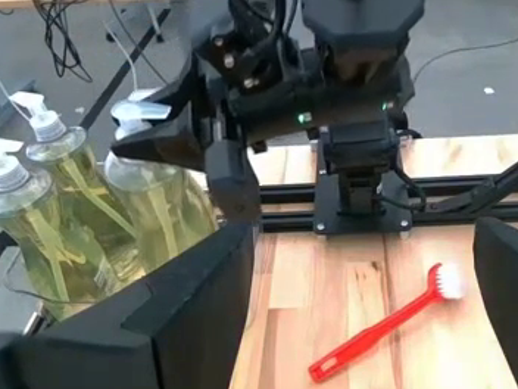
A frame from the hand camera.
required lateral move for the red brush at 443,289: right
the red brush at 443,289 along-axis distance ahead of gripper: 34.5 cm
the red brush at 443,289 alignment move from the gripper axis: right: 11.9 cm; down: 25.5 cm
